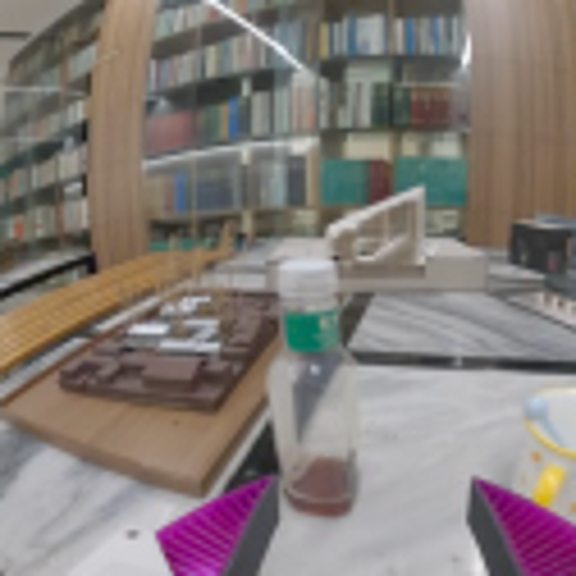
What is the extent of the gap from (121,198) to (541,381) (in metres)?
3.173

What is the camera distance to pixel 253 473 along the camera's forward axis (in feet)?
1.187

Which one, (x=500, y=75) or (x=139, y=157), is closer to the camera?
(x=500, y=75)

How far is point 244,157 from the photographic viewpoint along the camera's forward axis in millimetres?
2569

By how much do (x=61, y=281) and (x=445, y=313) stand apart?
2.787 meters

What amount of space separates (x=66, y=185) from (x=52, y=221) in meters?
0.403

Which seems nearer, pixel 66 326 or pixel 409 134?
pixel 66 326

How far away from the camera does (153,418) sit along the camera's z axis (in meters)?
0.459

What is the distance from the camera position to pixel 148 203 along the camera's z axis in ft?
9.549

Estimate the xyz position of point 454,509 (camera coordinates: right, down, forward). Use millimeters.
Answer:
(134, 187, 279)

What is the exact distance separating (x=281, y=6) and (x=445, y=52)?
1155 mm

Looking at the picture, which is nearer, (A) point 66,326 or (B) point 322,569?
(B) point 322,569

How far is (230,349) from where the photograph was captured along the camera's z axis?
56.0 centimetres

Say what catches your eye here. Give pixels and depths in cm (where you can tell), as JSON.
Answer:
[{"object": "wooden tray", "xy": [148, 441], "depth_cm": 41.1}, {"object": "table", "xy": [436, 509], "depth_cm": 28.4}, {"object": "tall clear bottle", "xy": [313, 381]}]

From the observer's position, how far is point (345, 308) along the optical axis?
0.844m

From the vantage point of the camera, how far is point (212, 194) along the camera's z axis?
8.947 ft

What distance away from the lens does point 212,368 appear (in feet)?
1.632

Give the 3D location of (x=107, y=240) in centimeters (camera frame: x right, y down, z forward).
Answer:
(-154.9, -43.2, 311.9)
